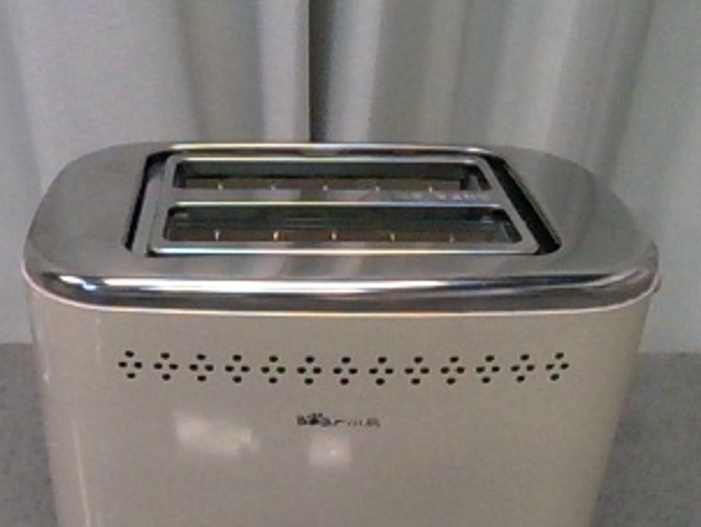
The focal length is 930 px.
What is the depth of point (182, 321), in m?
0.33
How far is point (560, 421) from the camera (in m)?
0.36
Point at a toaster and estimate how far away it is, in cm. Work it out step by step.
Position in the image: (335, 367)
Edges: (40, 379), (627, 379)
Size in pixels = 627 - 40 = 587 px
Physical size ≈ 23.0 cm
Depth = focal length · physical size / size in pixels = 930 · 23.0 / 587 = 36.4 cm
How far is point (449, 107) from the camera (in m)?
0.61
